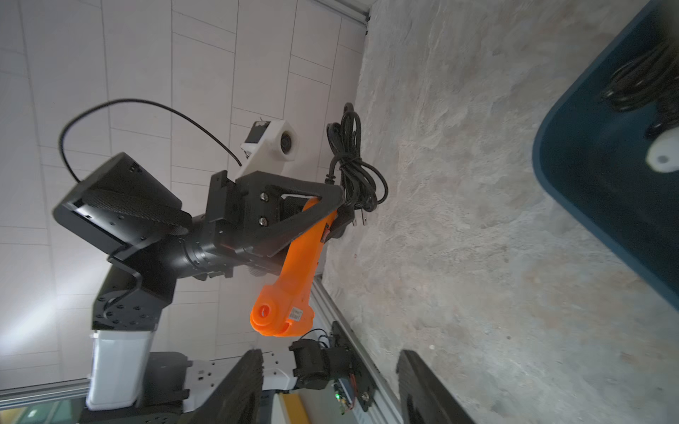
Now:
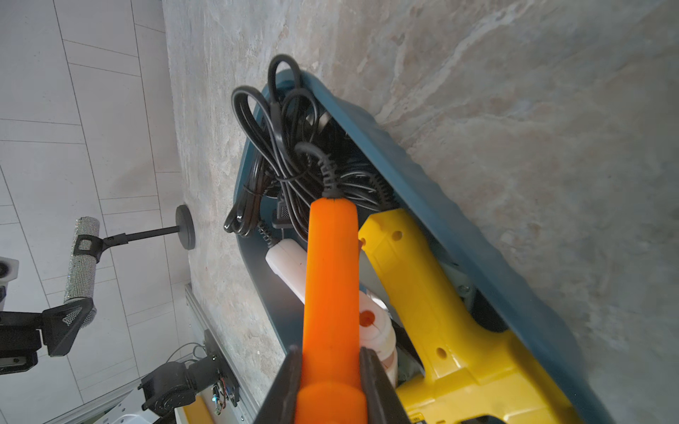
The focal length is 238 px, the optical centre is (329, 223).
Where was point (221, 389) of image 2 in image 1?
[348, 388]
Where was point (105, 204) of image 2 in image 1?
hidden
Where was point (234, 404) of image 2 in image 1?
[365, 408]
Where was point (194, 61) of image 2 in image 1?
[405, 54]
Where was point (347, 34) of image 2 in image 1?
out of view
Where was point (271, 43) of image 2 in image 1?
out of view
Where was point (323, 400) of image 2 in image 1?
moved
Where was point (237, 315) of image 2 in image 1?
[399, 302]
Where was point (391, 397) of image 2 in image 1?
on the gripper
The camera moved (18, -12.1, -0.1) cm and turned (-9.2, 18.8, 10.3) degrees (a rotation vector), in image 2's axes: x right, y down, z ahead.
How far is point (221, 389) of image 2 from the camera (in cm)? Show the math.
In image 1: (348, 388)
Lens distortion: small, but non-square pixels can throw off triangulation
Depth ≈ 59.7 cm
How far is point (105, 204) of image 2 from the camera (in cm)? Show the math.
In image 1: hidden, so can't triangulate
Depth ≈ 62.8 cm
